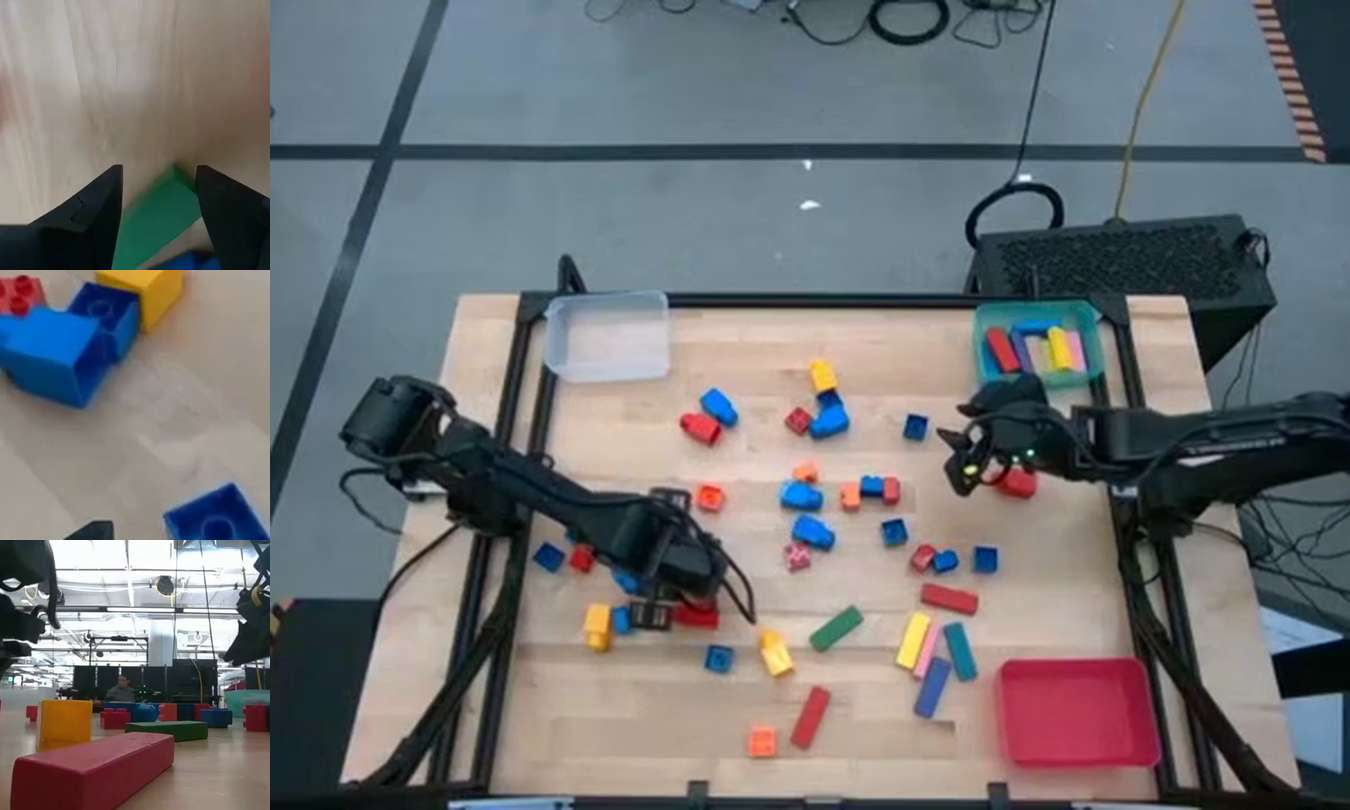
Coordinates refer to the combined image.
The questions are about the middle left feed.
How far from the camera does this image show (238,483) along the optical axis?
241 millimetres

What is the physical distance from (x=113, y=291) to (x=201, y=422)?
84mm

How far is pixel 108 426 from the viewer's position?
268 mm

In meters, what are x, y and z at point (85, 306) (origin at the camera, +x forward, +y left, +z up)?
(0.292, 0.025, 0.051)

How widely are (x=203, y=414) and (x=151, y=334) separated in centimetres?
6.1

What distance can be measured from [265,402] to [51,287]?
148 mm

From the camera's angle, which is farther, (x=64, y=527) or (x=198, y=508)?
(x=64, y=527)

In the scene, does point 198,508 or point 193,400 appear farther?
point 193,400

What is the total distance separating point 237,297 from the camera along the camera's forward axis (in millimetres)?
314

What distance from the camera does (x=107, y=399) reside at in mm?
278

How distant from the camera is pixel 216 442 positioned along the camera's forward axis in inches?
10.05

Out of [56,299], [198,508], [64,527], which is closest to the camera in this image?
[198,508]

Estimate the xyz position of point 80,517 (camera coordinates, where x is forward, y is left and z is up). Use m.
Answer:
(0.239, 0.024, -0.049)

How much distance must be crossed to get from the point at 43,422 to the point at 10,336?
44 mm

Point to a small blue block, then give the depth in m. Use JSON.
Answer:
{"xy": [215, 537], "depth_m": 0.207}

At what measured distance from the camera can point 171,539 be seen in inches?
8.41

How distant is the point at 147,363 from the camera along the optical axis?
290mm

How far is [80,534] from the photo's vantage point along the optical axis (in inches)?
3.85
